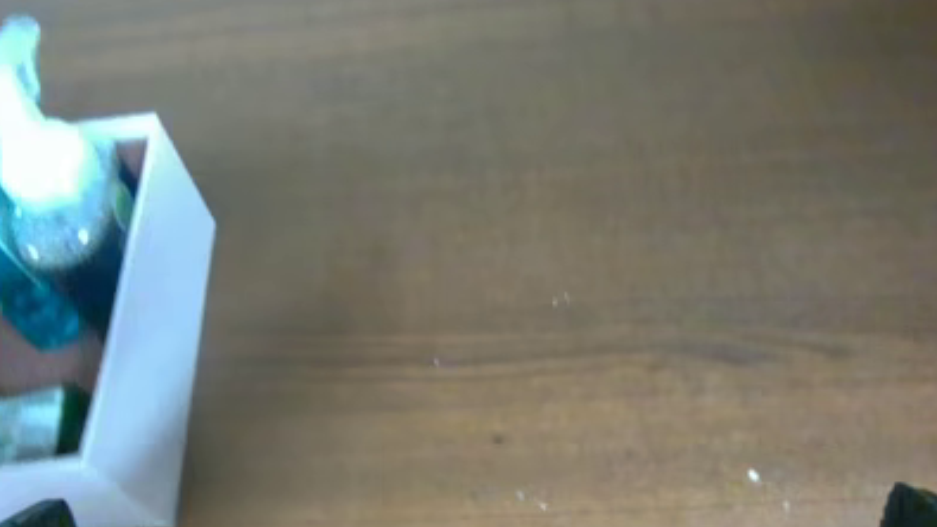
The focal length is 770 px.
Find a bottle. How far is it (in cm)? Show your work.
Location: (60, 172)
Opposite edges: (13, 209), (122, 168)
Size in the image = √((122 − 13)² + (209 − 168)²) = 116 px
Actual size ≈ 5.2 cm
Depth = focal length × actual size ÷ size in the image = 770 × 5.2 ÷ 116 = 34.5 cm
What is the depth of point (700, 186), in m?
0.466
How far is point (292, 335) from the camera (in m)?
0.430
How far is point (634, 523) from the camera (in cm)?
35.6
